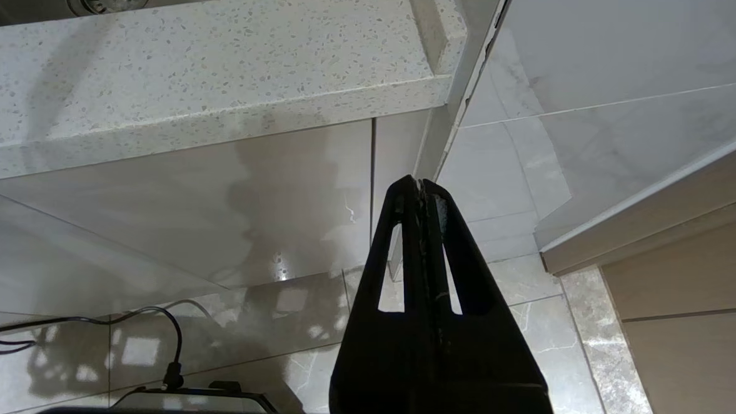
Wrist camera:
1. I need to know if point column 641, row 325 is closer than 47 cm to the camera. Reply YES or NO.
NO
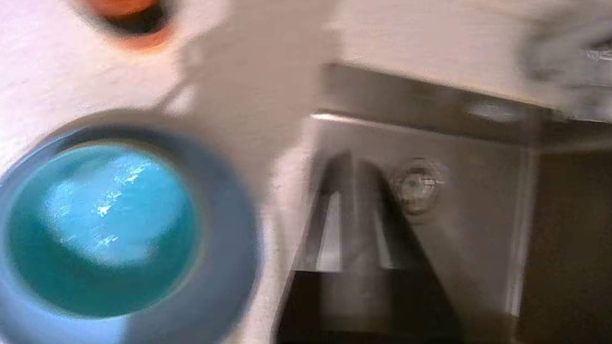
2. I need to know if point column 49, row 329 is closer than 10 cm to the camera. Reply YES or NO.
NO
